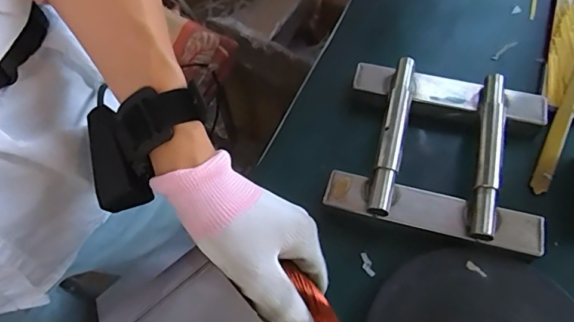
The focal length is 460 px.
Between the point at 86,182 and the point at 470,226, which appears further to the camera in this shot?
the point at 470,226

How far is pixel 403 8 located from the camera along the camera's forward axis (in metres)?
0.586

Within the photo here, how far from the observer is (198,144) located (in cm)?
27.6

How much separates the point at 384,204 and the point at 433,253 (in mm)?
65

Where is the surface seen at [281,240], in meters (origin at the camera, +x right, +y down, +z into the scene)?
(-0.003, 0.048, 0.275)

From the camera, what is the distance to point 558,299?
0.391 meters

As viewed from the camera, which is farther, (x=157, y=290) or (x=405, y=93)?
(x=405, y=93)

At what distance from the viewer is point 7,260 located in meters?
0.292

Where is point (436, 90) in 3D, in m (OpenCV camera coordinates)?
(0.160, -0.076, 0.487)

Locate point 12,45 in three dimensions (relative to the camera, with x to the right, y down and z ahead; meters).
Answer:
(-0.171, -0.072, 0.285)

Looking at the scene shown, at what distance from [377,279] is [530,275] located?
134mm

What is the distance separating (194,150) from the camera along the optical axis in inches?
10.79

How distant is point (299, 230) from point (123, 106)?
0.431 feet

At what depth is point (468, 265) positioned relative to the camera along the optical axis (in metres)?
0.405

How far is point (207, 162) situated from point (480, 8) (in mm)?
476

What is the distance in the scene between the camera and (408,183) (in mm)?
435

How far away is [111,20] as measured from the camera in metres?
0.273

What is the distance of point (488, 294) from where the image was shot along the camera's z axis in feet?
1.298

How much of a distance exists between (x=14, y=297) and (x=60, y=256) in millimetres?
40

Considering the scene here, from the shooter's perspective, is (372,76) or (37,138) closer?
(37,138)

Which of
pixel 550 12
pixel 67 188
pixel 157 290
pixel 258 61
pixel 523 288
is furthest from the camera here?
pixel 258 61

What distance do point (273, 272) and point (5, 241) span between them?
179 mm

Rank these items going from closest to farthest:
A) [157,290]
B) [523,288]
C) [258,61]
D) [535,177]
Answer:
[157,290]
[523,288]
[535,177]
[258,61]
